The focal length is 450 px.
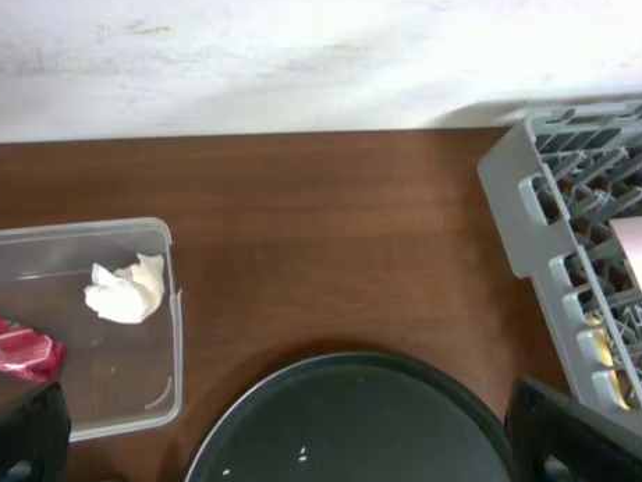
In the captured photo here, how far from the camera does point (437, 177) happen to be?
602 mm

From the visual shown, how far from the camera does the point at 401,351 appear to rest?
1.664 feet

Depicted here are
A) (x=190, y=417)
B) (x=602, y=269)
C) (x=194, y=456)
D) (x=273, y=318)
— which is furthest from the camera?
(x=602, y=269)

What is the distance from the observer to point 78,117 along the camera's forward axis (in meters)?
0.512

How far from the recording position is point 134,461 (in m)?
0.426

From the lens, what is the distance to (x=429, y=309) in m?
0.531

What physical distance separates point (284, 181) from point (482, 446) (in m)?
0.369

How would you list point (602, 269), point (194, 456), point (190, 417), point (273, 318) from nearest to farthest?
1. point (194, 456)
2. point (190, 417)
3. point (273, 318)
4. point (602, 269)

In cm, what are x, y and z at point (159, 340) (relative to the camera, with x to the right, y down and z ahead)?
(-17.3, 10.6, 47.1)

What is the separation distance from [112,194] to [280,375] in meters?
0.293

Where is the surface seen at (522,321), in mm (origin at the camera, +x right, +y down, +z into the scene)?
(235, 94, 542)

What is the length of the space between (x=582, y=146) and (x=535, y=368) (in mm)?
306

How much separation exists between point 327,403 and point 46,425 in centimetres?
41.4

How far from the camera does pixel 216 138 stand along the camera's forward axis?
0.577 m

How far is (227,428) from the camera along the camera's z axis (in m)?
0.441

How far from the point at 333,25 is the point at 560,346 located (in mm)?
416

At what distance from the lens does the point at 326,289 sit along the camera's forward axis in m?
0.522

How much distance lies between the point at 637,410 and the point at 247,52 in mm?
501

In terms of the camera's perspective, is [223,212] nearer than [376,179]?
Yes

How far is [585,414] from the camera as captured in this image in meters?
0.077

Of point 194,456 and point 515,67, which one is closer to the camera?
point 194,456

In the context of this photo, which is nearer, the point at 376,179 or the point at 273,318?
the point at 273,318

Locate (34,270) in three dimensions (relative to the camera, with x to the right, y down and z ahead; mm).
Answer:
(-311, 32, 468)
